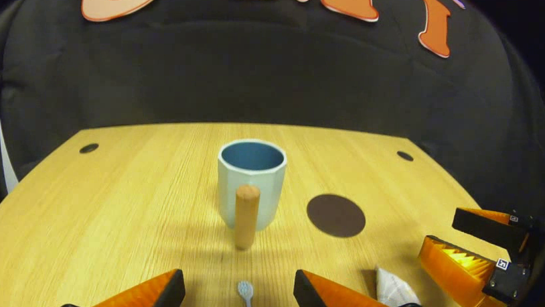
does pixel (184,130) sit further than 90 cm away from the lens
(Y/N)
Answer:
N.
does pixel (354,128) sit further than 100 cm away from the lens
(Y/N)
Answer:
N.
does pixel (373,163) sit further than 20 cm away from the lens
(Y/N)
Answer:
Y.
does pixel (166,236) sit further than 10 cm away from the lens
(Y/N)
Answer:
Y.
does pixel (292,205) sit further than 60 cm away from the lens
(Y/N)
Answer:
N.
